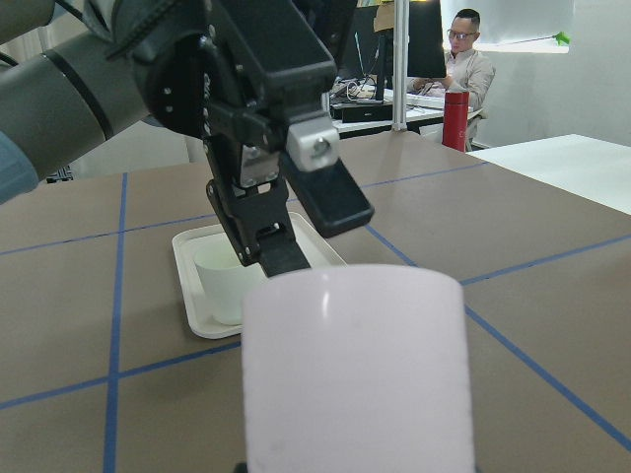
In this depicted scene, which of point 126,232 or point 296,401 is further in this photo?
point 126,232

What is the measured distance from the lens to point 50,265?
71.3 centimetres

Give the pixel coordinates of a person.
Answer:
[463,58]

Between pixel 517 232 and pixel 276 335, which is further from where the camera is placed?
pixel 517 232

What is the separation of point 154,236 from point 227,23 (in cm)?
64.7

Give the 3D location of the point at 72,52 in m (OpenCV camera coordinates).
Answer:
(-0.165, -0.123, 0.307)

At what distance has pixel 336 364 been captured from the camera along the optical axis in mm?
126

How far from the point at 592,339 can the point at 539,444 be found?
167 mm

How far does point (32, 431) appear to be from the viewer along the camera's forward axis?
16.34 inches

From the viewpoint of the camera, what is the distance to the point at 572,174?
1.238 meters

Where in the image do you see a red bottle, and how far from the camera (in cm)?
(454, 118), 123.8 cm

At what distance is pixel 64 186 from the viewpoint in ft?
3.539

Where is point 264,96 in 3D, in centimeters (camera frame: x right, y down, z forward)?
(-2.2, -6.0, 19.6)

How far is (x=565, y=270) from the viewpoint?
0.607 metres

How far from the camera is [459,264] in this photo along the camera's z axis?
638mm

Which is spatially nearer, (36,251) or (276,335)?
(276,335)

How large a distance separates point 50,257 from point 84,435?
42.3cm

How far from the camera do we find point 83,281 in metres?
0.665

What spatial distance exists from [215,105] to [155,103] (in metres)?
0.043
